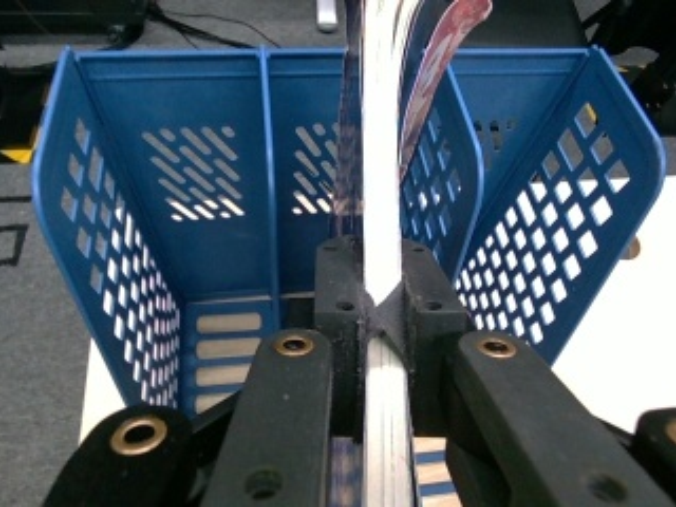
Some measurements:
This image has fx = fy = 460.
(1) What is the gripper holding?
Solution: Thin, magazine-like items
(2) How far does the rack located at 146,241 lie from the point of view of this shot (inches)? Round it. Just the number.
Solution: 12
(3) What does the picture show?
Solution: A black robotic gripper holds some thin, magazine-like items upright over a blue plastic holder with slotted sides, which sits on a white surface.
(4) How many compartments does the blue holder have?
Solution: The blue holder has three compartments.
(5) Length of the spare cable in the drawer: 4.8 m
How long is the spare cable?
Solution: 4.8 m
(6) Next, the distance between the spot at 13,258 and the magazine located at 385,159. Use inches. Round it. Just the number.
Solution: 51
